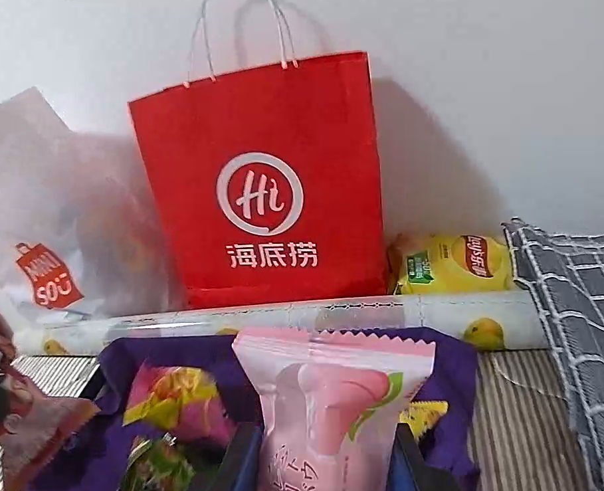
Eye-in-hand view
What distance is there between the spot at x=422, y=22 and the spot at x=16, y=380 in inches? 18.3 in
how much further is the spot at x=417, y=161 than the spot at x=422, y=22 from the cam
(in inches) 3.0 in
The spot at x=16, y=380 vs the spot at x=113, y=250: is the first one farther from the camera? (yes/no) No
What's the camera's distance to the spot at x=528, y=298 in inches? 14.1 in
